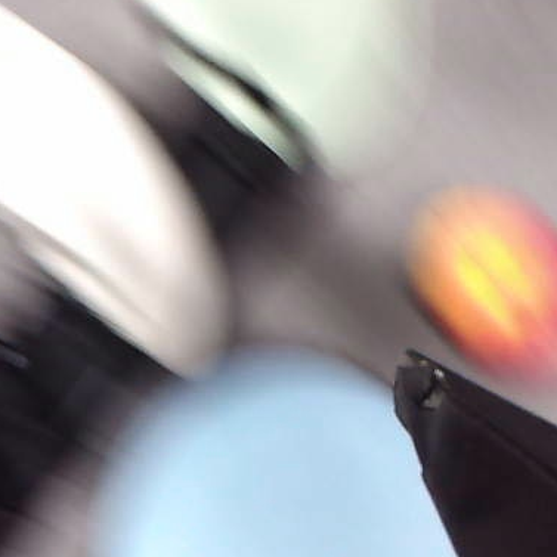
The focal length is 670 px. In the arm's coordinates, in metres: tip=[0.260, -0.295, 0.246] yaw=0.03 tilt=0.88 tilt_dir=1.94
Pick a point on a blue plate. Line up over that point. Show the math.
Blue plate: at (278, 483)
Going straight down, the gripper lands at: (378, 495)
Gap right in the image ~ -0.050 m
Gap up in the image ~ 0.006 m
Image right, in the arm's axes = (cos(yaw), sin(yaw)) = (cos(0.03), sin(0.03)) = (1.000, 0.030)
Image up, in the arm's axes = (-sin(yaw), cos(yaw)) = (-0.030, 1.000)
Move = gap right * image right + gap up * image up = -0.050 * (1.000, 0.030) + 0.006 * (-0.030, 1.000) = (-0.050, 0.005) m
Goal = tip + move = (0.260, -0.295) + (-0.050, 0.005) = (0.210, -0.290) m
Length of the move = sqrt((-0.050)**2 + 0.005**2) = 0.050 m
Lined up to begin with (within 0.02 m)? 0.050 >= 0.02, so no
